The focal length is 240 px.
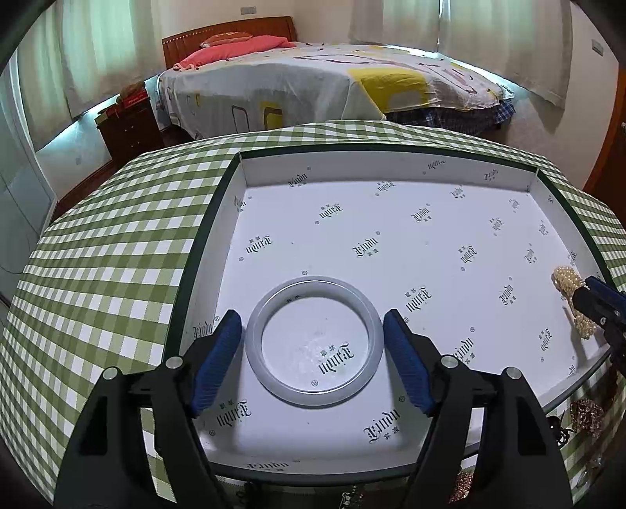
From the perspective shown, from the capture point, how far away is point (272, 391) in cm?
9.9

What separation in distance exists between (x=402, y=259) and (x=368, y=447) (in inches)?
4.46

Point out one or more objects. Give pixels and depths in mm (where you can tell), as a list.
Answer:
- pale grey-white bangle [314, 340]
- pearls [573, 288]
- nightstand [129, 125]: 1208 mm
- white box tray [391, 231]: 164 mm
- bed [313, 82]: 347 mm

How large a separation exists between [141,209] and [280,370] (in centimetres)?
21.9

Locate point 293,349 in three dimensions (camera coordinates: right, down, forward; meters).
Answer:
(-0.010, 0.049, 0.116)

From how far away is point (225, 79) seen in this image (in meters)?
0.555

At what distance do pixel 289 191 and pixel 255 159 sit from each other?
0.133 feet

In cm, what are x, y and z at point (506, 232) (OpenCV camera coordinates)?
(16.9, -1.7, 15.9)

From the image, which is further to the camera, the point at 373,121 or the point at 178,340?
the point at 373,121

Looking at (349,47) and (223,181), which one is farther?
(349,47)

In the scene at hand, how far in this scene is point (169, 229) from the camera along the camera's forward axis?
182 millimetres

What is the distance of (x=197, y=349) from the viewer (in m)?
0.082

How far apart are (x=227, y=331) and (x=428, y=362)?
0.084 meters

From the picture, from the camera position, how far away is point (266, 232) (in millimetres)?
169

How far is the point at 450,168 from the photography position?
192mm

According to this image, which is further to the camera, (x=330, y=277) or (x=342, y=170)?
(x=342, y=170)

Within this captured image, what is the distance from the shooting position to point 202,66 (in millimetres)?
1125

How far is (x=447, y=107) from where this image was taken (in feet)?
1.577
